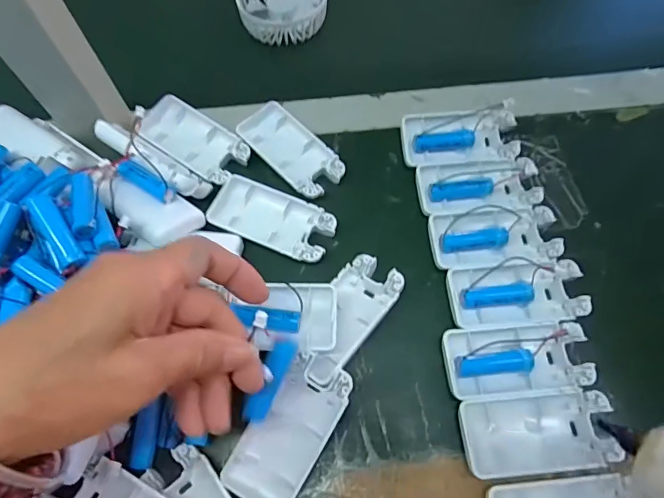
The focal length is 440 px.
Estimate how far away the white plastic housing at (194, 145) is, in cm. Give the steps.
Edges: (154, 105), (246, 165)
Real span: about 9.2 cm
Span in the image = sqrt((246 - 154)^2 + (165 - 105)^2) = 110 px
Depth = focal length * real span / span in the image = 440 * 9.2 / 110 = 36.8 cm
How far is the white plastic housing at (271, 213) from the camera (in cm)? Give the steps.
Edges: (211, 203), (325, 251)
Real span: about 9.6 cm
Span in the image = sqrt((325 - 211)^2 + (251 - 203)^2) = 124 px
Depth = focal length * real span / span in the image = 440 * 9.6 / 124 = 34.1 cm
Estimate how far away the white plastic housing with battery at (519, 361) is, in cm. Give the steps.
Edges: (447, 382), (595, 365)
Real span: about 10.0 cm
Span in the image = sqrt((595 - 447)^2 + (382 - 365)^2) = 149 px
Depth = focal length * real span / span in the image = 440 * 10.0 / 149 = 29.5 cm
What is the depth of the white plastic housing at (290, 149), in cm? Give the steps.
Edges: (258, 109), (337, 184)
Real span: about 9.1 cm
Span in the image = sqrt((337 - 258)^2 + (184 - 109)^2) = 109 px
Depth = focal length * real span / span in the image = 440 * 9.1 / 109 = 36.7 cm
